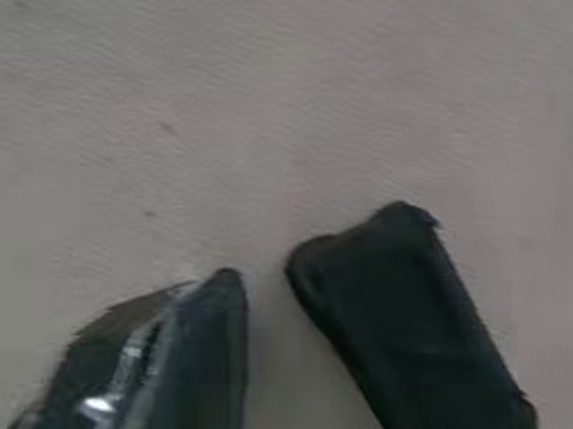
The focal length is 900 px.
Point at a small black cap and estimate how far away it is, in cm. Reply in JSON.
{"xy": [414, 350], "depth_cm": 10.6}
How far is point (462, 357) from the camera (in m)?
0.11
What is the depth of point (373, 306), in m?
0.10
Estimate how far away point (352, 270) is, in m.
0.10
